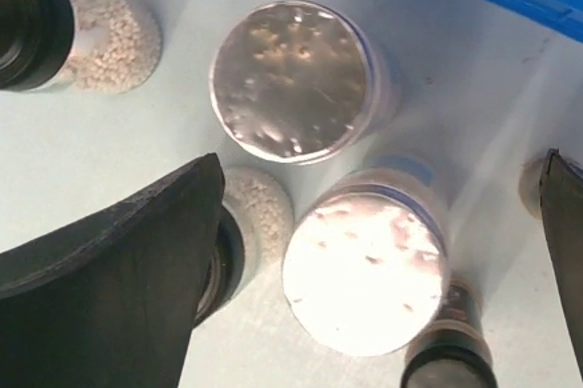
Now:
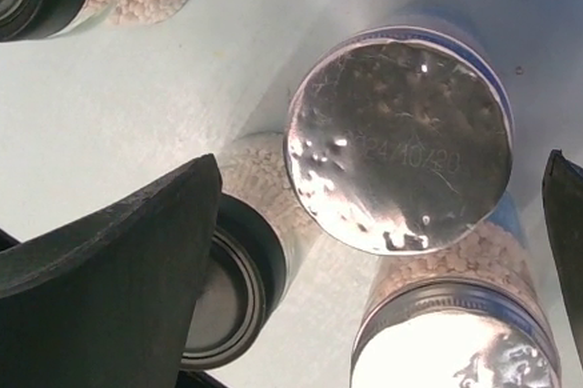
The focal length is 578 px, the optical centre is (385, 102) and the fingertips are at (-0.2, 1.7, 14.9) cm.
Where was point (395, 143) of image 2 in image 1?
[286, 74]
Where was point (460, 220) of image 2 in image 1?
[341, 123]
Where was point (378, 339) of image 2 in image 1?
[300, 230]
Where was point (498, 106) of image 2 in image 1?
[352, 36]
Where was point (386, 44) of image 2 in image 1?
[271, 7]
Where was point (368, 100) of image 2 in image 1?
[264, 48]
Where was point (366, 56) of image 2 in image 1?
[258, 17]
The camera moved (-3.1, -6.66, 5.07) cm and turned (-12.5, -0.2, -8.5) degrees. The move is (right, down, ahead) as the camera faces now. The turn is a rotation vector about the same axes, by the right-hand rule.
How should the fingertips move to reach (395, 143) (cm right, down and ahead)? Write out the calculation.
Same point in image 1: (286, 74)
Lens distortion: small
Corrected for the turn = (286, 74) rotated by (12.5, 0.2, 8.5) degrees = (299, -70)
Shift in y = -70 − 143 = -213 px
Pixels from centre = -70 − 102 = -172 px
Depth = (focal length × move down − pixels from centre × move ahead) / shift = (578 × (-6.66) − (-172) × 5.07) / (-213) = (-3849.48 − (-872.04)) / (-213) = -2977.44 / (-213) = 14.0 cm
Right of the camera = (x − centre x) × depth / focal length = (395 − 385) × 14.0 / 578 = 0.2 cm
Down from the camera = (y − centre y) × depth / focal length = (143 − 102) × 14.0 / 578 = 1.0 cm
Offset = (right, down, depth) − fingertips = (0.2, 1.0, 14.0) − (-0.2, 1.7, 14.9) = (0.4, -0.7, -0.9) cm
Between the fingers? maybe
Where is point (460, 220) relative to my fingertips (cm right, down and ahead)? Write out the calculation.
Same point in image 1: (341, 123)
Lens distortion: small
Corrected for the turn = (341, 123) rotated by (12.5, 0.2, 8.5) degrees = (349, -11)
Shift in y = -11 − 220 = -231 px
Pixels from centre = -11 − 102 = -113 px
Depth = (focal length × move down − pixels from centre × move ahead) / shift = (578 × (-6.66) − (-113) × 5.07) / (-231) = (-3849.48 − (-572.91)) / (-231) = -3276.57 / (-231) = 14.2 cm
Right of the camera = (x − centre x) × depth / focal length = (460 − 385) × 14.2 / 578 = 1.8 cm
Down from the camera = (y − centre y) × depth / focal length = (220 − 102) × 14.2 / 578 = 2.9 cm
Offset = (right, down, depth) − fingertips = (1.8, 2.9, 14.2) − (-0.2, 1.7, 14.9) = (2.0, 1.2, -0.7) cm
Between the fingers? maybe
